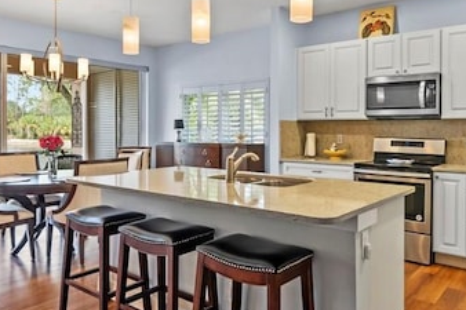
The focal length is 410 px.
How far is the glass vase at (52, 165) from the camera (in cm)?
409.8
